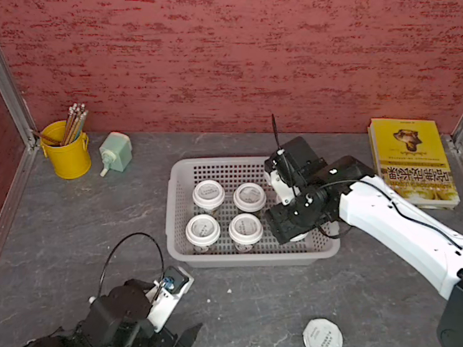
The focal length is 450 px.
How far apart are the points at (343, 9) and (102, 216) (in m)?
0.719
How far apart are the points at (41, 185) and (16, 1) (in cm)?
43.0
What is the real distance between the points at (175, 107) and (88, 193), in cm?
31.7
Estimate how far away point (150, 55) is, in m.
1.066
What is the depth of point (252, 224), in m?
0.955
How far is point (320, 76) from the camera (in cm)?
112.2
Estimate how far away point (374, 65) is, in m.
1.099
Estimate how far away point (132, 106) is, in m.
1.192
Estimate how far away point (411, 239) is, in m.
0.533
